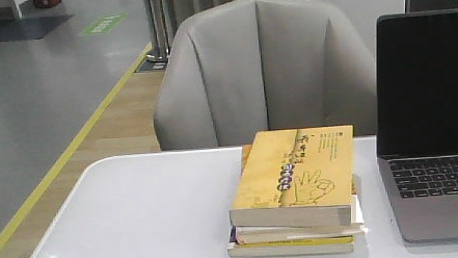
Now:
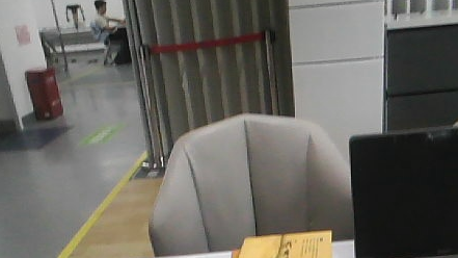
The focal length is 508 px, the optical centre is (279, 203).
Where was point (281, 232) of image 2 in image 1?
[296, 126]
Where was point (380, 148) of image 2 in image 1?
[412, 30]
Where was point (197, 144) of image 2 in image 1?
[203, 28]
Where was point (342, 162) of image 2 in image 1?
[364, 50]
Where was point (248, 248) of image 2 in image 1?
[261, 142]
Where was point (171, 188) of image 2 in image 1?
[176, 77]
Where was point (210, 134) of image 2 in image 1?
[217, 17]
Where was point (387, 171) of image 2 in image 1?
[419, 55]
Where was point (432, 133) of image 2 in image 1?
out of view
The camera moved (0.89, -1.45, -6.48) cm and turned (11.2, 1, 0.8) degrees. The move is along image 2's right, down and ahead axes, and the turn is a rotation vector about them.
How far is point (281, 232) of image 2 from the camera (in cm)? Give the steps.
Match in image 1: (296, 126)
Lens distortion: small
With the camera's turn undone = (296, 126) rotated by (-11.2, -1, -0.8) degrees = (287, 226)
Parallax in x = 287 - 281 = 6 px, too small to triangulate
Depth by eye: about 122.3 cm
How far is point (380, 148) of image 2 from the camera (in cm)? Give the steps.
Match in image 1: (412, 30)
Lens distortion: small
With the camera's turn undone = (412, 30) rotated by (-11.2, -1, -0.8) degrees = (395, 134)
Parallax in x = 395 - 380 = 15 px
Pixels from centre = 395 - 279 = 116 px
Depth = (focal length * move right - pixels from centre * move ahead) / parallax = (508 * 0.89 - 116 * (-6.48)) / 15 = (452.12 - (-751.68)) / 15 = 1203.8 / 15 = 80.3 cm
